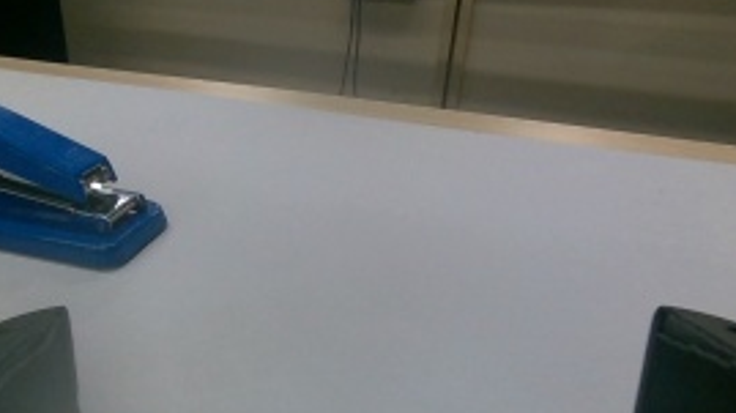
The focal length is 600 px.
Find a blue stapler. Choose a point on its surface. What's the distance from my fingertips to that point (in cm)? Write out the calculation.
Where the fingertips would meet: pixel (347, 323), depth ~ 11.2 cm
Blue stapler: pixel (9, 190), depth ~ 26.6 cm
Forward = object depth - fingertip depth = 26.6 - 11.2 = 15.4 cm
Right of the fingertips ~ -13.9 cm
Down from the fingertips ~ -5.1 cm
Straight-line distance = sqrt(forward**2 + right**2 + down**2) = sqrt(15.4**2 + (-13.9)**2 + (-5.1)**2) = 21.4 cm
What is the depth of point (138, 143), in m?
0.37
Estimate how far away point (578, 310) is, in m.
0.23
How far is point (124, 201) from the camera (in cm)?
26.6
